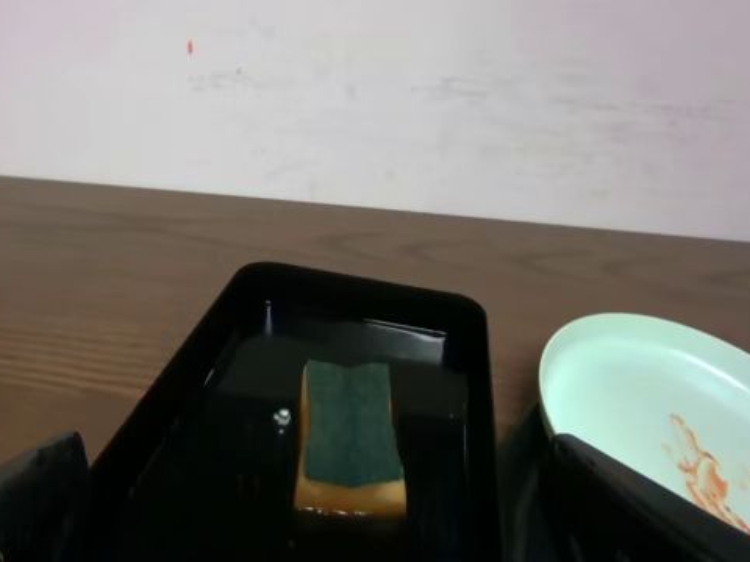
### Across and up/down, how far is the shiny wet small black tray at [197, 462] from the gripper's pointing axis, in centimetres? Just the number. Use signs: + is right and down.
(-6.5, 14.3)

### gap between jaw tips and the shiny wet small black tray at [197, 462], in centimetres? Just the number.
21.0

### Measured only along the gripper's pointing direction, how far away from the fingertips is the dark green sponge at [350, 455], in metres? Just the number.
0.124

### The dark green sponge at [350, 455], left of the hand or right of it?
right

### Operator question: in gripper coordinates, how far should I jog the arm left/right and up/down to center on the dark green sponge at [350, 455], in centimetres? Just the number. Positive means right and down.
(1.9, 12.2)

